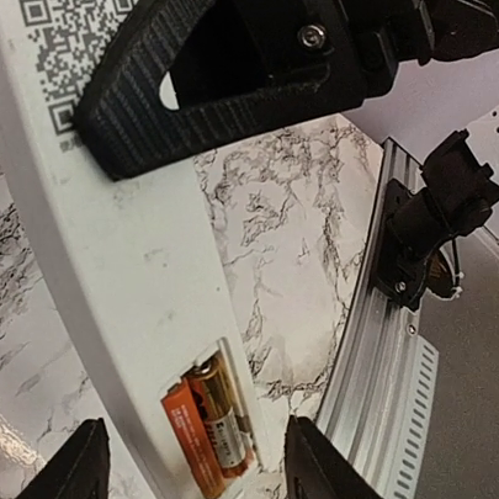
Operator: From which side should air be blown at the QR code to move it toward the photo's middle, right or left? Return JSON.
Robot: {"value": "left"}
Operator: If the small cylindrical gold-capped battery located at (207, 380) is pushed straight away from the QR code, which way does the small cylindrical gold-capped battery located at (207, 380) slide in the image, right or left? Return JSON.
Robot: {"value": "right"}
